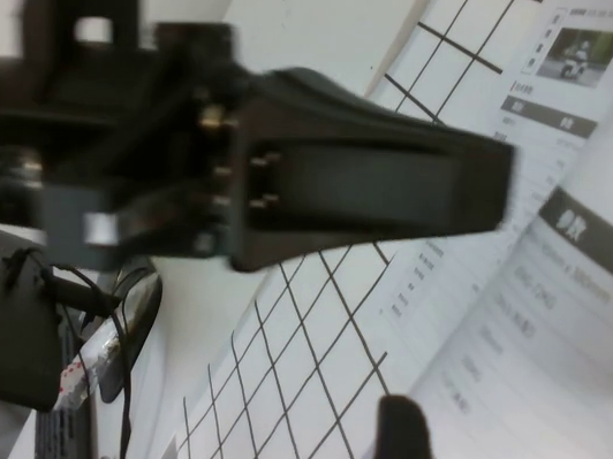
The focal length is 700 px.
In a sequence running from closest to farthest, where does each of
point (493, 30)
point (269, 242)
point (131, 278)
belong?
point (269, 242) < point (493, 30) < point (131, 278)

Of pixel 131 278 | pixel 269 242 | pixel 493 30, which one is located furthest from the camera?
pixel 131 278

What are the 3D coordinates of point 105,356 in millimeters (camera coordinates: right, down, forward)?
(-216, 137, 747)

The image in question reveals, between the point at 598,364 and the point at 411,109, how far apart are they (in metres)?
0.230

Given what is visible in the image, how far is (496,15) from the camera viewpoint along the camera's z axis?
1.256 ft

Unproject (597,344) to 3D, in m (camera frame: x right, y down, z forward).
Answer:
(0.100, 0.040, 0.242)

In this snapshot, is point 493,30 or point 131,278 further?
point 131,278

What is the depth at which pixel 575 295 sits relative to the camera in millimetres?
253

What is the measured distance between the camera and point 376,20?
1.710ft

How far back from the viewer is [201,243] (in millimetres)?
200

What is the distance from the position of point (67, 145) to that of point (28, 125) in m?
0.012

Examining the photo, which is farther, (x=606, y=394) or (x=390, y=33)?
(x=390, y=33)

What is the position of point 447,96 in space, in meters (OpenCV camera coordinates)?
(0.080, -0.076, 0.405)

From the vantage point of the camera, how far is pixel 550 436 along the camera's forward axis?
0.817 feet

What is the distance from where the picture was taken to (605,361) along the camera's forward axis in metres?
0.239

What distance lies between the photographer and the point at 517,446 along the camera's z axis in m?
0.258

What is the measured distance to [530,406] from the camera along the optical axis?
257mm

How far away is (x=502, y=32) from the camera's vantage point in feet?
1.210

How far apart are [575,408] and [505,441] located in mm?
32

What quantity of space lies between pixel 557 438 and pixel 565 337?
0.036 m

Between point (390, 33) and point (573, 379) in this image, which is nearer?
point (573, 379)

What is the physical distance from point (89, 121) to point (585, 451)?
0.634ft

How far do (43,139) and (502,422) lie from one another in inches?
7.54
